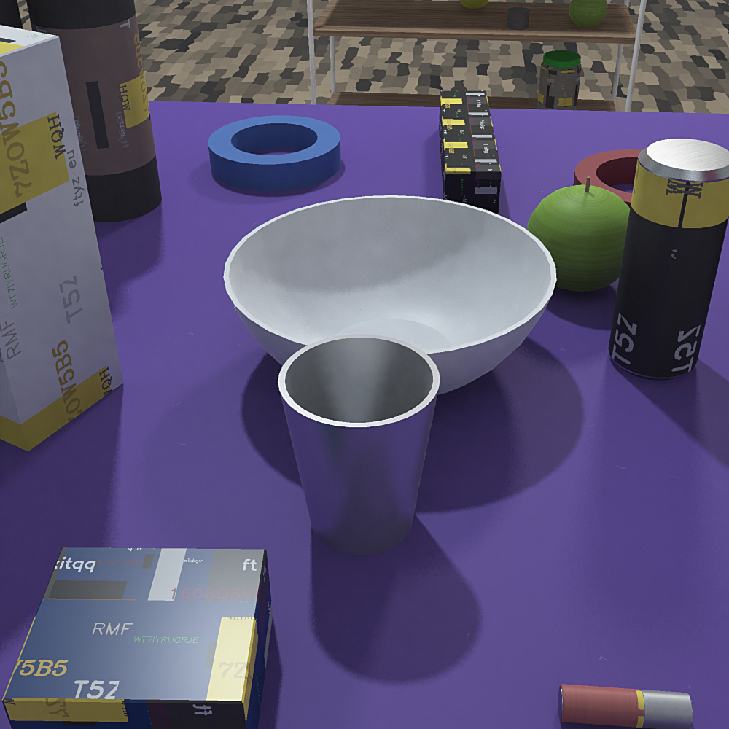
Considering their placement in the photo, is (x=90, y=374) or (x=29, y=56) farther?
(x=90, y=374)

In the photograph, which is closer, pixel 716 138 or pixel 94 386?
pixel 94 386

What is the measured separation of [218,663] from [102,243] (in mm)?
453

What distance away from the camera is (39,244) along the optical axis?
0.495m

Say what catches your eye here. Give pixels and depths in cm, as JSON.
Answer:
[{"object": "box", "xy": [146, 641], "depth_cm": 36.9}]

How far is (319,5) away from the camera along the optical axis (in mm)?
4527

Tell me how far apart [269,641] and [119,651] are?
0.252 ft

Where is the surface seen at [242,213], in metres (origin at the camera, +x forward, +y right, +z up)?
(0.777, -0.098, 0.121)

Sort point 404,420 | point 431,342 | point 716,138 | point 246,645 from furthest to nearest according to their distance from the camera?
point 716,138 → point 431,342 → point 404,420 → point 246,645

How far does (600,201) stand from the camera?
0.631m

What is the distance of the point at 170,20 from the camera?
4.348 metres

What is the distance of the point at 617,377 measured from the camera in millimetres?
583

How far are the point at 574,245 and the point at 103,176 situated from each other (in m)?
0.364

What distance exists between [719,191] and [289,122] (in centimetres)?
46.8

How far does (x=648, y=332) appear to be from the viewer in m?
0.560

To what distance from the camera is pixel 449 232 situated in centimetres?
64.0

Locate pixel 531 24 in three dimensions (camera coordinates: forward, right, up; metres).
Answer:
(1.926, 0.332, 0.677)

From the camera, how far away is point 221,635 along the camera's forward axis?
0.371m
